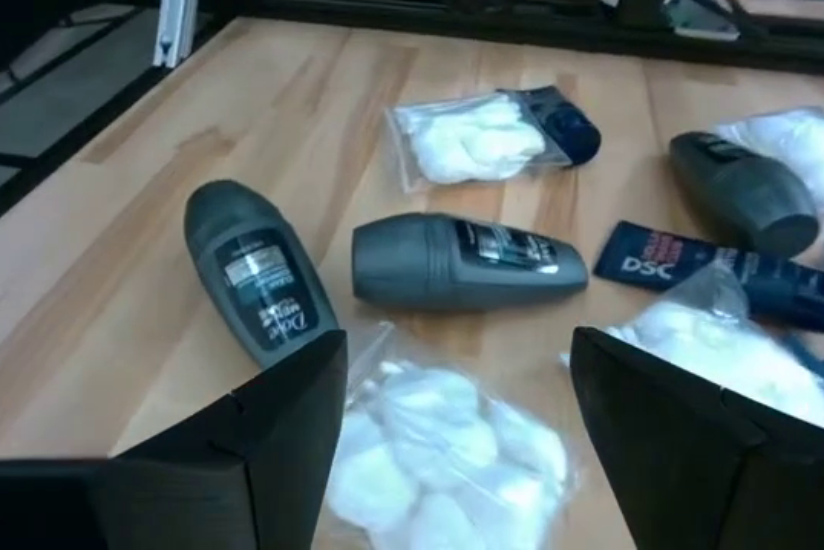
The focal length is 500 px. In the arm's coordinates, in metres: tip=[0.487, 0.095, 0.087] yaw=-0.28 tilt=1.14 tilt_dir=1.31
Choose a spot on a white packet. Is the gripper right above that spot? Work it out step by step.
White packet: at (451, 435)
Where the gripper would land: (461, 505)
Gap right in the image ≈ -0.003 m
Gap up in the image ≈ 0.023 m
Image right, in the arm's axes = (cos(yaw), sin(yaw)) = (cos(-0.28), sin(-0.28)) = (0.961, -0.276)
Image up, in the arm's axes = (-sin(yaw), cos(yaw)) = (0.276, 0.961)
Move = gap right × image right + gap up × image up = -0.003 × (0.961, -0.276) + 0.023 × (0.276, 0.961) = (0.003, 0.023) m
Goal = tip + move = (0.487, 0.095) + (0.003, 0.023) = (0.490, 0.118) m
Length of the move = √(0.003² + 0.023²) = 0.023 m
Lined up (within 0.02 m)? 0.023 ≥ 0.02, so no
